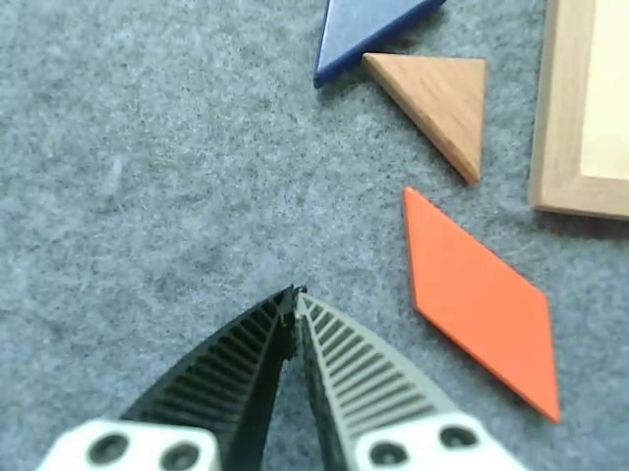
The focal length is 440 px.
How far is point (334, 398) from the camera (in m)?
0.086
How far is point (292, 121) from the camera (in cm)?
13.5
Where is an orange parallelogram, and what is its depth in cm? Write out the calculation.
Position in the image: (466, 289)
Opposite edges: (453, 340), (512, 269)
Size in the image = sqrt((512 - 453)^2 + (340 - 269)^2) = 92 px
Real size: about 2.5 cm
Depth = focal length * real size / size in the image = 440 * 2.5 / 92 = 12.0 cm
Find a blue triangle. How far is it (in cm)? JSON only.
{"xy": [357, 25], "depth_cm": 12.5}
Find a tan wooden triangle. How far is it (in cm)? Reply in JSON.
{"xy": [437, 90], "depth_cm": 12.4}
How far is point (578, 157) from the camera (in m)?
0.121
